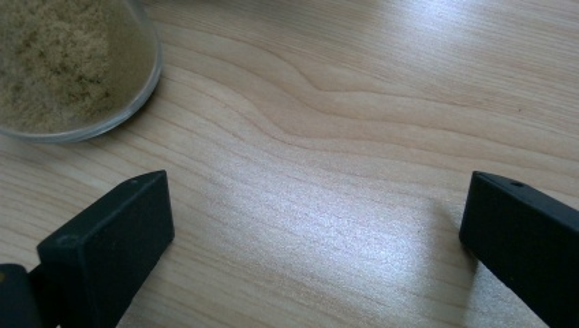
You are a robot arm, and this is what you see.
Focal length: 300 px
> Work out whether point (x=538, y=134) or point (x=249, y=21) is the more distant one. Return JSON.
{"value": "point (x=249, y=21)"}
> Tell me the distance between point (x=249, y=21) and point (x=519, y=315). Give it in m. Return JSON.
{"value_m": 0.215}
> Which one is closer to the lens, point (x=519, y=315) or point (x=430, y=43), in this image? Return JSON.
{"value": "point (x=519, y=315)"}
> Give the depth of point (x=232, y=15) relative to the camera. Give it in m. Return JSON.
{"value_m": 0.202}
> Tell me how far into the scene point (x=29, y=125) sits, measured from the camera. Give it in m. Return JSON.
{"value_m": 0.132}
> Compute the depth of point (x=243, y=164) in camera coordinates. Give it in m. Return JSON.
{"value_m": 0.151}
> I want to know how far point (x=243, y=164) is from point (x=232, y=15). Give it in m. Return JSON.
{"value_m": 0.115}
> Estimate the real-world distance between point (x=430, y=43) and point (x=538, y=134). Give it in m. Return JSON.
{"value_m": 0.083}
